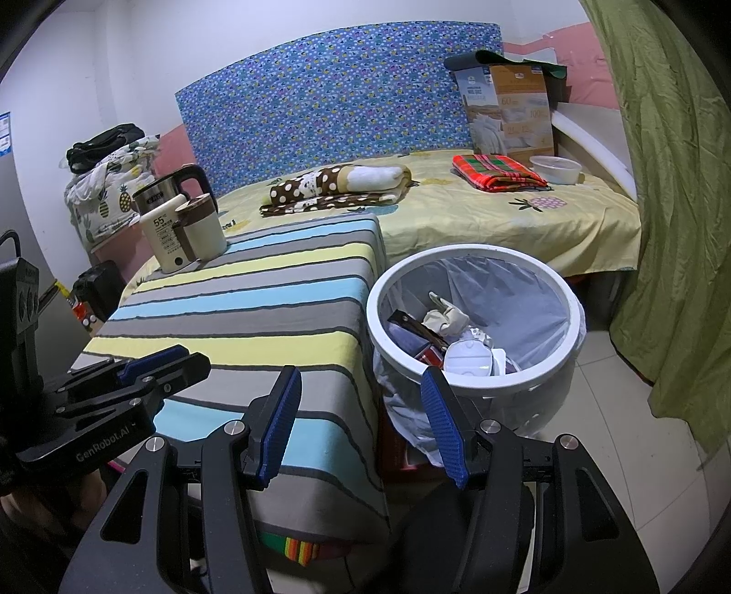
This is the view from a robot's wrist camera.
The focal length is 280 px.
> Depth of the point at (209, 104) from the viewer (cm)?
120.5 centimetres.
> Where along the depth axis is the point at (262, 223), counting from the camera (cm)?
89.9 centimetres.
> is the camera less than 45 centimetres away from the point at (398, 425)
Yes.
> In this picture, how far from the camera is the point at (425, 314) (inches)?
16.2 inches.
